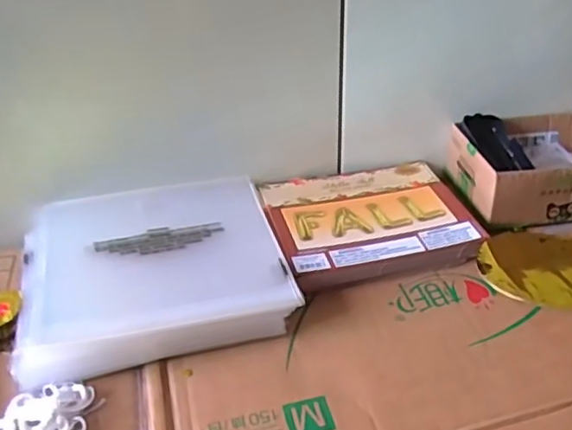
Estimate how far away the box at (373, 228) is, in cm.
66.6
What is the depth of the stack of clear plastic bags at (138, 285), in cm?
57.1
